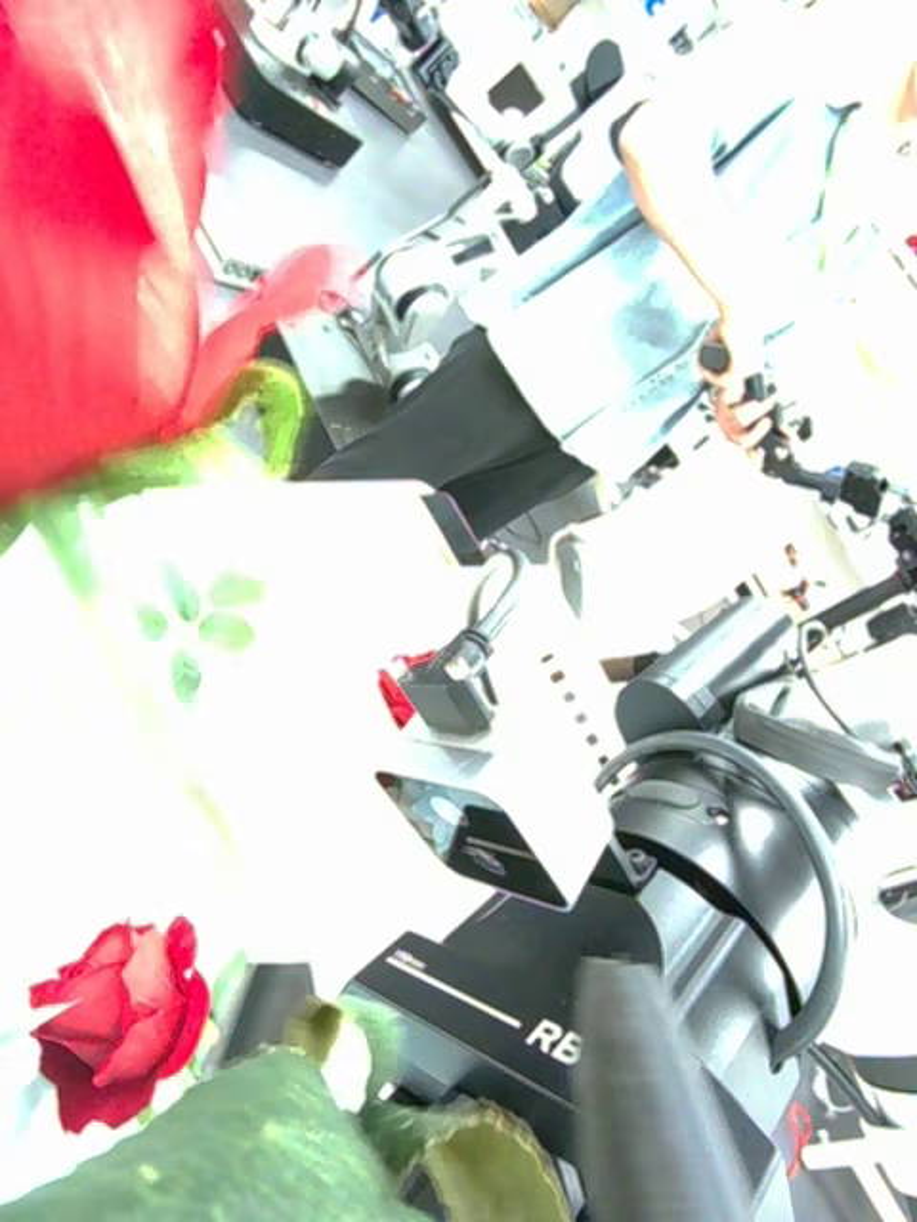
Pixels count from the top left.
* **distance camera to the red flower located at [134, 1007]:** 34 cm.
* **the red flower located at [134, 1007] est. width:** 9 cm.
